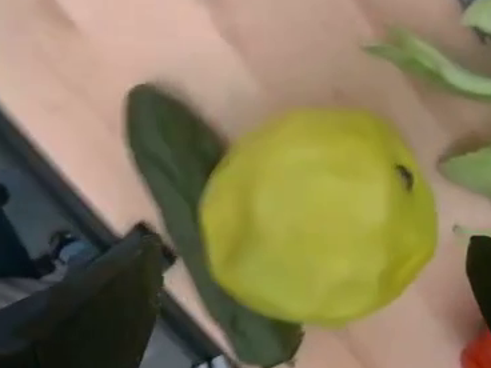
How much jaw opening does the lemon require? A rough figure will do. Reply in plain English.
The breadth of the lemon is about 7 cm.
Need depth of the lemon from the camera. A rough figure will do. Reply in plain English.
The depth of the lemon is 12 cm.
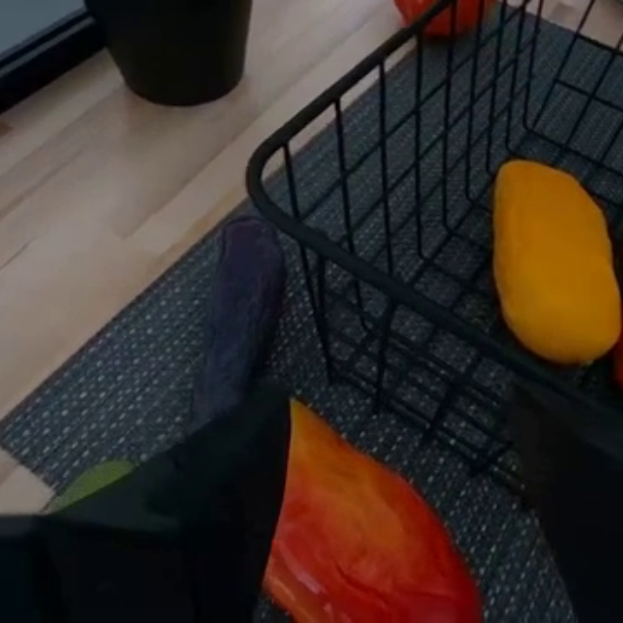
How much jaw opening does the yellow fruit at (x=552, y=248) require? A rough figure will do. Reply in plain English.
The breadth of the yellow fruit at (x=552, y=248) is about 6 cm.
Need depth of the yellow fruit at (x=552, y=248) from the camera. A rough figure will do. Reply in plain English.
The depth of the yellow fruit at (x=552, y=248) is 25 cm.
